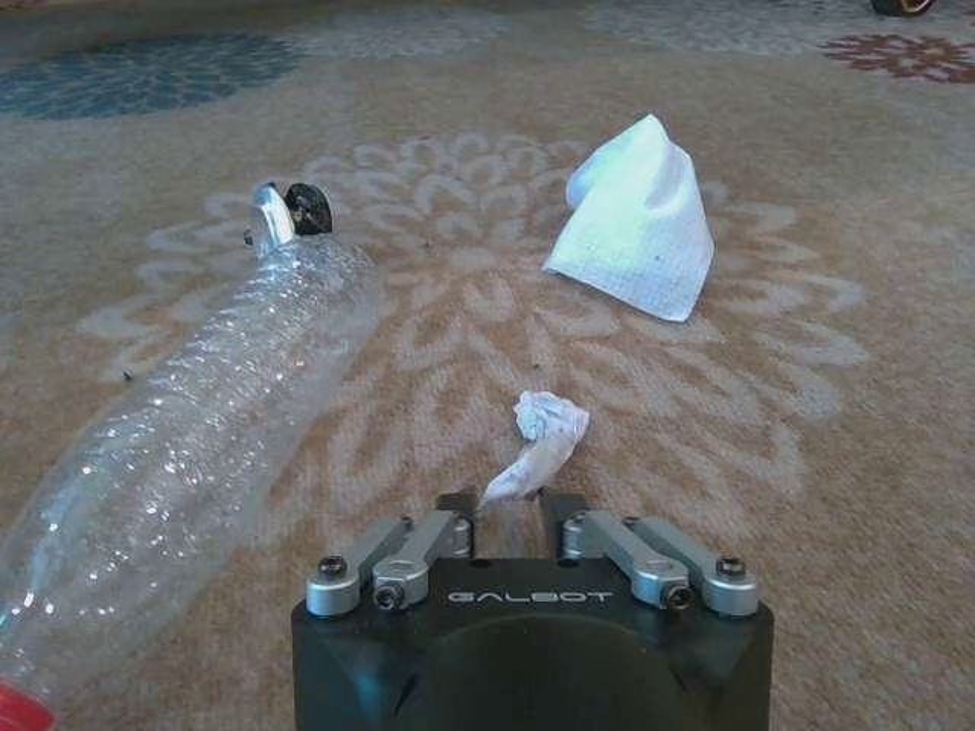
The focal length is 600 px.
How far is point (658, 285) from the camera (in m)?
0.332
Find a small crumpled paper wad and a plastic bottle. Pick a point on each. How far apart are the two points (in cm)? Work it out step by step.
Small crumpled paper wad: pixel (543, 434), depth ≈ 25.8 cm
Plastic bottle: pixel (185, 428), depth ≈ 21.0 cm
Difference across the image ≈ 13.1 cm
Depth difference = 25.8 − 21.0 = 4.8 cm
Distance = √(difference across the image² + depth difference²) = √(13.1² + 4.8²) = 14.0 cm
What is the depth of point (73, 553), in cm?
17.7
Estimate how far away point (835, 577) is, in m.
0.213
